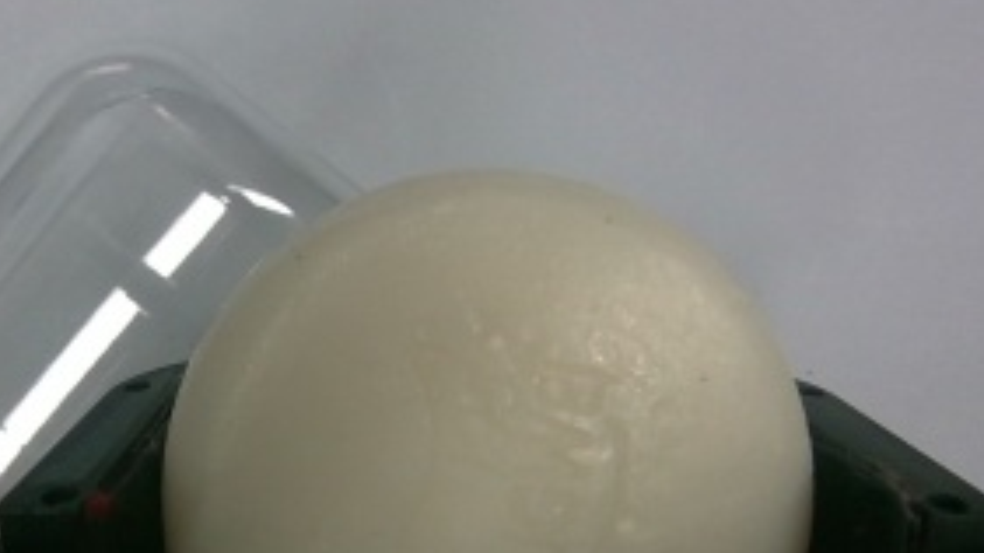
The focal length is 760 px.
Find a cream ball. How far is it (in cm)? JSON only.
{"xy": [488, 453], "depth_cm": 6.8}
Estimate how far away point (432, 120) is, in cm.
15.3
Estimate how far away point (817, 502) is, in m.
0.078
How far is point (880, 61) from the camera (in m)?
0.150
